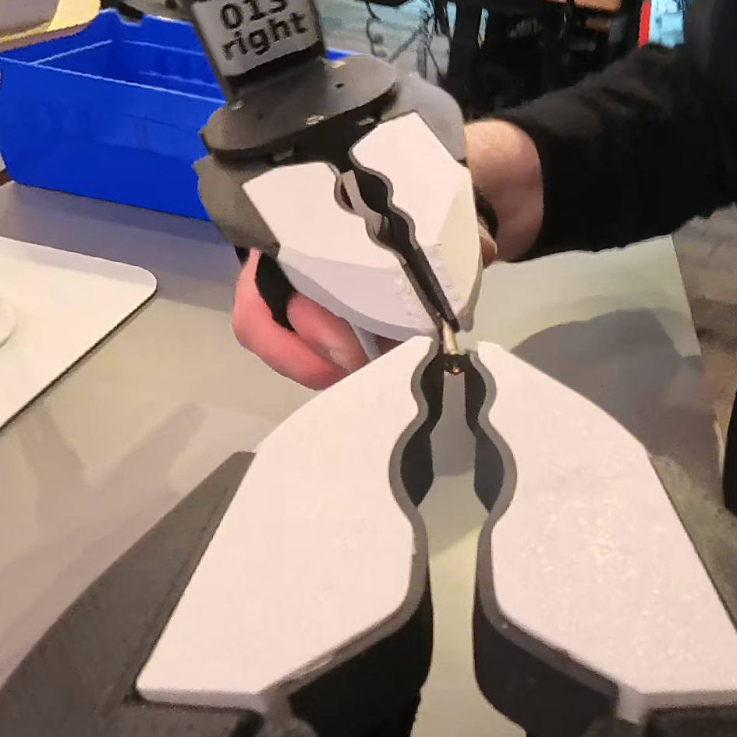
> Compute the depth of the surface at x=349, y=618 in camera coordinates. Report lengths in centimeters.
7.0 cm
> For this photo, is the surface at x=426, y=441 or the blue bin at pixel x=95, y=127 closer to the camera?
the surface at x=426, y=441
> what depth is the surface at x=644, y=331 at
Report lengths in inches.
18.0 in
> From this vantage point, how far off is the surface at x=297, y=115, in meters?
0.229 m
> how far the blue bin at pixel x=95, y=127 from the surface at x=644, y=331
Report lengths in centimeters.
44.7 cm
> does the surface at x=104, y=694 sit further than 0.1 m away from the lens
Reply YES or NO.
NO
